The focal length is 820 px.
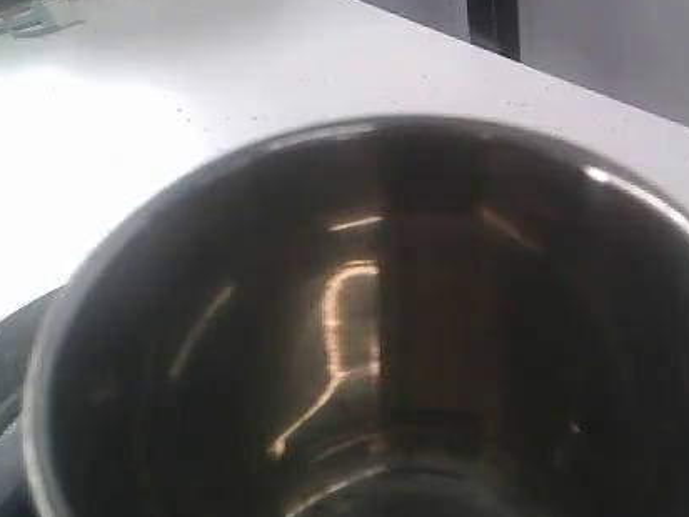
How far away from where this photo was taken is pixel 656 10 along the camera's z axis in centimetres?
99.6

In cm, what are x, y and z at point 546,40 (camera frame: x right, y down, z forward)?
(30.1, -32.6, 119.7)

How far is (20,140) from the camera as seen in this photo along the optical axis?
72.6 centimetres

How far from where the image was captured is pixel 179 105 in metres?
0.73

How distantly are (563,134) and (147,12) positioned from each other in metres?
0.54

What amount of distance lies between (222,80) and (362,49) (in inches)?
5.24

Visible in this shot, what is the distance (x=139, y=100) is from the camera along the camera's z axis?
75.6 centimetres

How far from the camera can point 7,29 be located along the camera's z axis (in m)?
0.96

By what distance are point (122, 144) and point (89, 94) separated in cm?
11.9

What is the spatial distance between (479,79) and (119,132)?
308mm

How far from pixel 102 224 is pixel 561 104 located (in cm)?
35.4

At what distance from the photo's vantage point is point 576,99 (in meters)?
0.63

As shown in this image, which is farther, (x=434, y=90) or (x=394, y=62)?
(x=394, y=62)

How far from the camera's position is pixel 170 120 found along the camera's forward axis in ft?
2.34

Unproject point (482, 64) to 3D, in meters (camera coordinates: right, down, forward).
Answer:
(0.121, -0.170, 0.704)

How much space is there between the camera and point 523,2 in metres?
1.20

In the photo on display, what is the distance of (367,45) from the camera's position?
0.77 meters

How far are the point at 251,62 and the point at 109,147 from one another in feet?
0.55

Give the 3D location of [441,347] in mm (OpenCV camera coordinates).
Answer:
(15, 14, 127)
